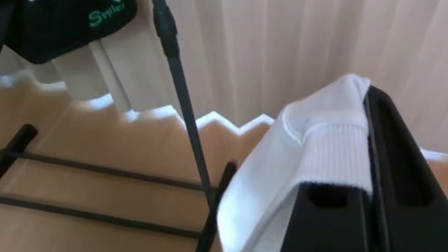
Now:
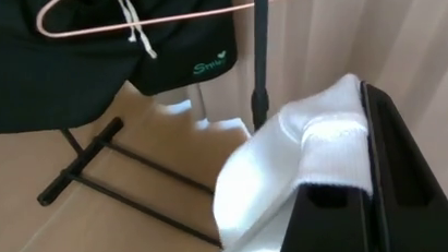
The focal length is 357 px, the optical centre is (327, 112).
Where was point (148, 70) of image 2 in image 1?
[30, 22]
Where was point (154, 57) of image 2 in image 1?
[32, 0]
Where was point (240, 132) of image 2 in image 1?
[175, 120]
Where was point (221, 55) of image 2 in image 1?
out of view
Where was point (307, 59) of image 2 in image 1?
[224, 6]
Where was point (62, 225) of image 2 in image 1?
out of view
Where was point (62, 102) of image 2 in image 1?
out of view
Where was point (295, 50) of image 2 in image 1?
[210, 0]
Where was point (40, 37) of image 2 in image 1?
out of view
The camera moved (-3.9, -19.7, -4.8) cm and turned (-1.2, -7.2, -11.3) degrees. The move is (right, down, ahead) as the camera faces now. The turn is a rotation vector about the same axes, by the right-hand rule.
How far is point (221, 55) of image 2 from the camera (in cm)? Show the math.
In image 1: out of view, so can't triangulate
Depth ≈ 87.4 cm
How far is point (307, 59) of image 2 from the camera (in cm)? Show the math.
In image 1: (224, 6)
Lens distortion: small
Corrected for the turn = (224, 6) rotated by (1.2, 7.2, 11.3) degrees = (293, -13)
Disparity in y = -13 - 59 = -72 px
Pixels from centre = -13 - 112 = -125 px
Depth = (focal length * move down - pixels from centre * move ahead) / disparity = (357 * (-19.7) - (-125) * (-4.8)) / (-72) = (-7032.9 - 600) / (-72) = -7632.9 / (-72) = 106.0 cm
